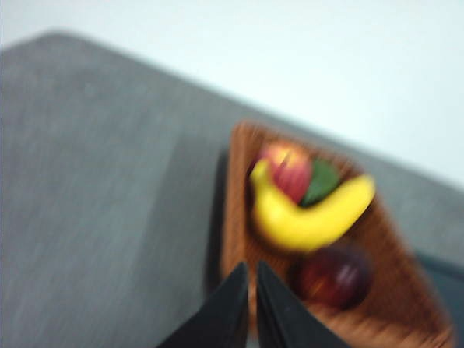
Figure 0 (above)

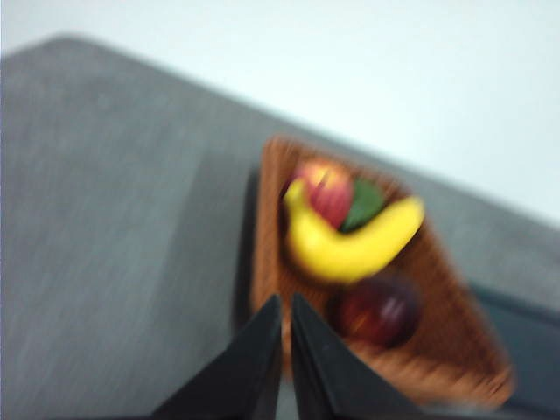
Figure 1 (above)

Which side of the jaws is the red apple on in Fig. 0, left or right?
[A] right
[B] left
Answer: A
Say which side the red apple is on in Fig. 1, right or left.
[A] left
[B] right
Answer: B
